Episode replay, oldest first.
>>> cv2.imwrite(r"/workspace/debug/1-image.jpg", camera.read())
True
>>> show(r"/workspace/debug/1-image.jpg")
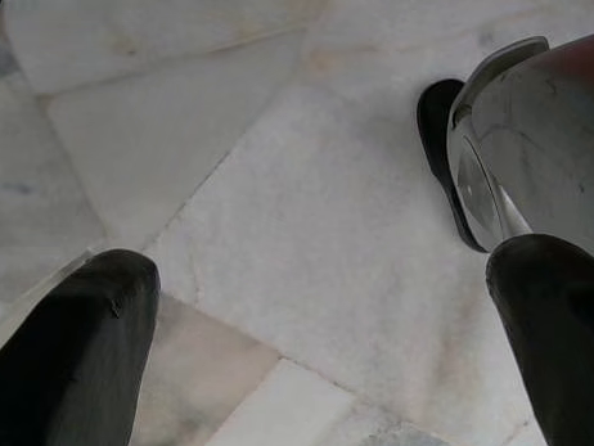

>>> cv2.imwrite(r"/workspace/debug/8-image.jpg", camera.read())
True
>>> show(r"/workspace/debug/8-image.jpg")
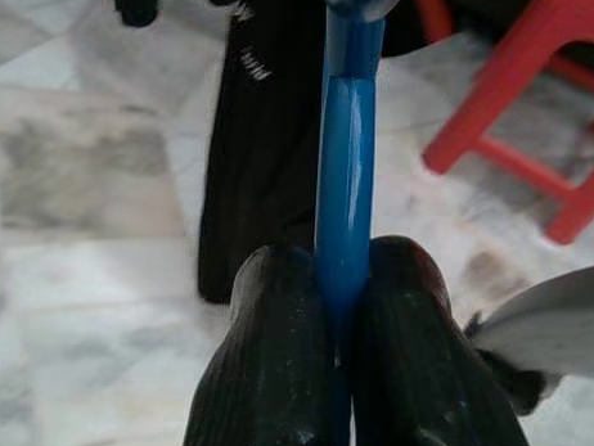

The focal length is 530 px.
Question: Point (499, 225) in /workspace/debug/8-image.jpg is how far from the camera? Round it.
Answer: about 103 centimetres

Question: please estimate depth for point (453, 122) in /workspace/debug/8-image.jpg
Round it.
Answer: about 99 centimetres

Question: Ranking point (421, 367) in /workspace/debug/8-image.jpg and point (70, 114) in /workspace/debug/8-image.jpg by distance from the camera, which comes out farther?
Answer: point (70, 114) in /workspace/debug/8-image.jpg

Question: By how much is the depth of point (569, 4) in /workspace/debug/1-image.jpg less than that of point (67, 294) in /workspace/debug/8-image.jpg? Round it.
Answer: 32 centimetres

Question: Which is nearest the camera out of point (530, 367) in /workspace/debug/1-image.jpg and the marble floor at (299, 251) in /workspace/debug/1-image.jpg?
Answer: point (530, 367) in /workspace/debug/1-image.jpg

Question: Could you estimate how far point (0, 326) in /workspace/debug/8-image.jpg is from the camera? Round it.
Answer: about 82 centimetres

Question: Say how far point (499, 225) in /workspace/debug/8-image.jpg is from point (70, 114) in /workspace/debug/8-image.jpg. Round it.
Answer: about 87 centimetres

